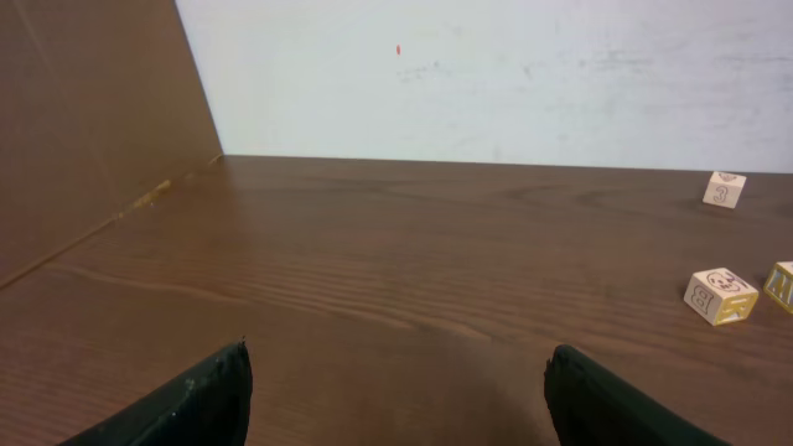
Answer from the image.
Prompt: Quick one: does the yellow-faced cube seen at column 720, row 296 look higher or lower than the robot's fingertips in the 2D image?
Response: higher

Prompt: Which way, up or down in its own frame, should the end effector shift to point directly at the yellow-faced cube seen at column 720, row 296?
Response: down

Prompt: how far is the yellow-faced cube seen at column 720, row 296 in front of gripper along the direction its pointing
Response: 17.3 centimeters

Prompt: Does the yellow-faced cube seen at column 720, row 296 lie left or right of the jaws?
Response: right

